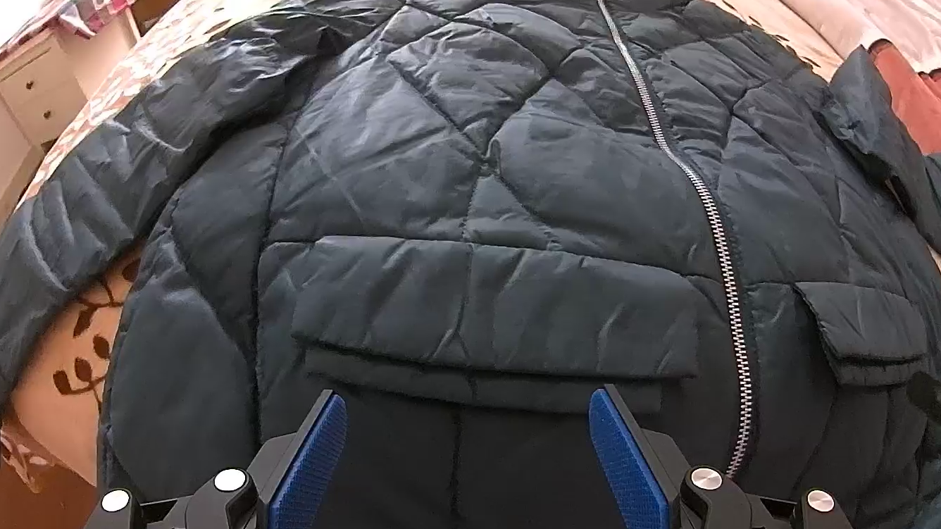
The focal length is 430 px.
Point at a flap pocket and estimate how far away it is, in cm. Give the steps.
Pixel: (471, 323)
Edges: (490, 405), (505, 246)
Apparent size = sqrt((505 - 490)**2 + (405 - 246)**2) = 160 px
True size ~ 5.6 cm
Distance = focal length * true size / apparent size = 430 * 5.6 / 160 = 15.1 cm
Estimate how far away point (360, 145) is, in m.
0.182
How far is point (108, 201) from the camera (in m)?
0.184
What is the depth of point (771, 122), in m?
0.239
